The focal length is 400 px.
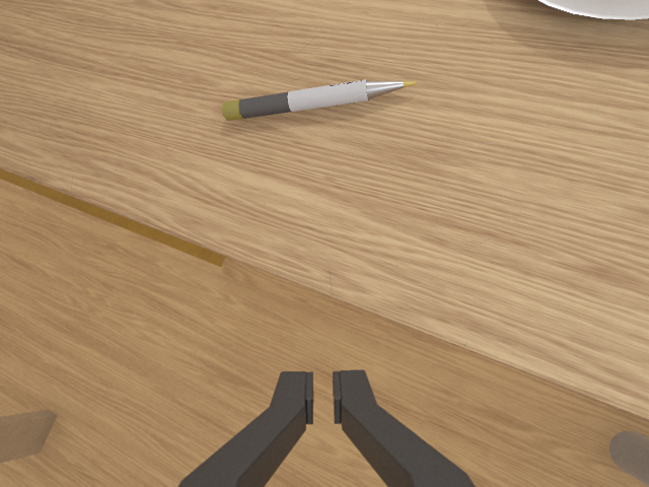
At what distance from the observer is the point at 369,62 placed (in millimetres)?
303

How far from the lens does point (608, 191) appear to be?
0.780 ft

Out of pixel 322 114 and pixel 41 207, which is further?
pixel 41 207

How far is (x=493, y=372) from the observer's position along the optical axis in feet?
3.24

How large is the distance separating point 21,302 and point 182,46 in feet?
4.86

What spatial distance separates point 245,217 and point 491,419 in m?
0.93

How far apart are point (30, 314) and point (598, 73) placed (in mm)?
1703

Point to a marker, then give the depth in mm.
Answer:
[309,98], 293 mm

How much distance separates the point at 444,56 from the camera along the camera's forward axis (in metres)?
0.29

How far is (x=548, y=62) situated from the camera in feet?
0.88

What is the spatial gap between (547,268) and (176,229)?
0.848ft

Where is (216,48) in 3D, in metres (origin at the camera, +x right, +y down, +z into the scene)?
(-0.094, -0.170, 0.347)

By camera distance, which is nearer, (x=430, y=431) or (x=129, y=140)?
(x=129, y=140)

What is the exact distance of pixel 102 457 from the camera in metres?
1.19

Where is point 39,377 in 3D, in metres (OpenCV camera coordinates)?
(-0.950, 0.447, 1.322)

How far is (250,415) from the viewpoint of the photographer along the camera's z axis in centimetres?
111.3

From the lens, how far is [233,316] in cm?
120.3

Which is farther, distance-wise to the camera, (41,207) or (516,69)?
(41,207)
